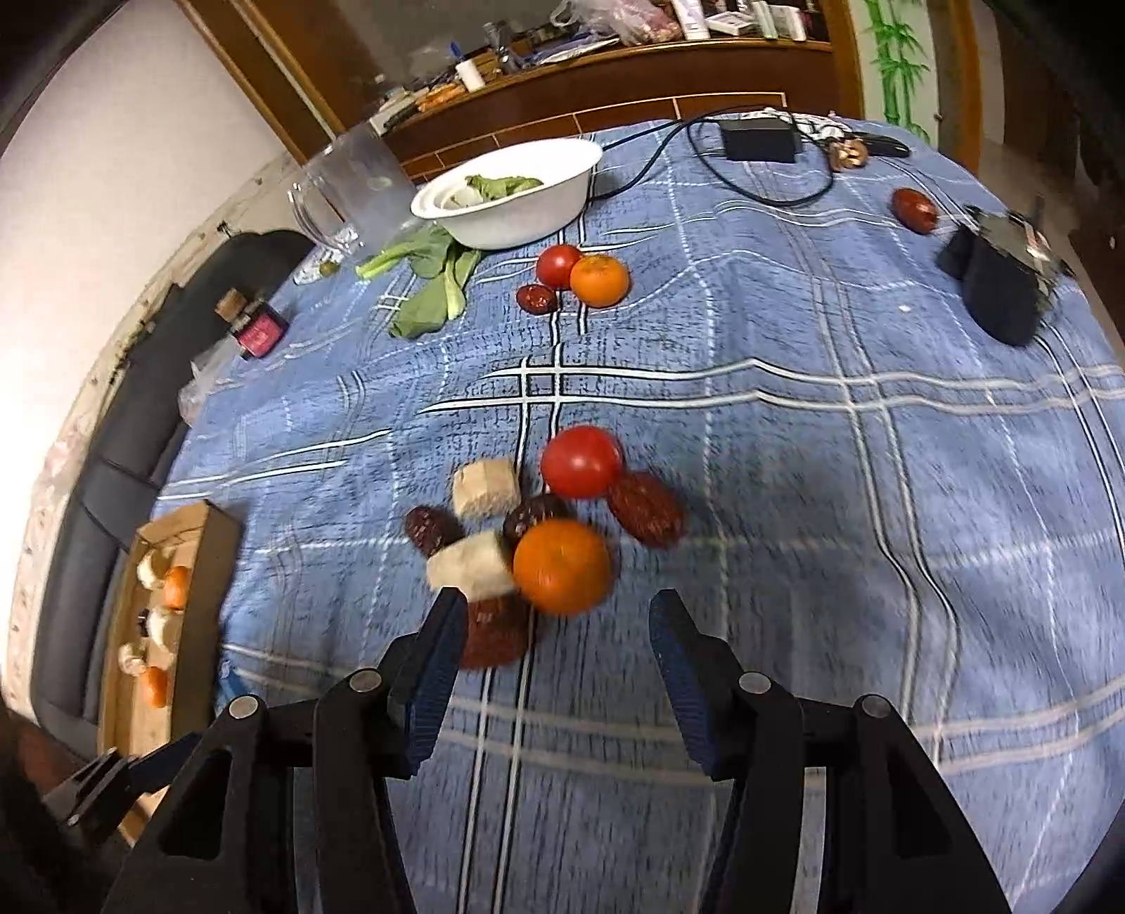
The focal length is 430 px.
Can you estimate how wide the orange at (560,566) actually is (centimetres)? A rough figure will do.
Roughly 3cm
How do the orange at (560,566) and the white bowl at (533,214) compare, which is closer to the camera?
The orange
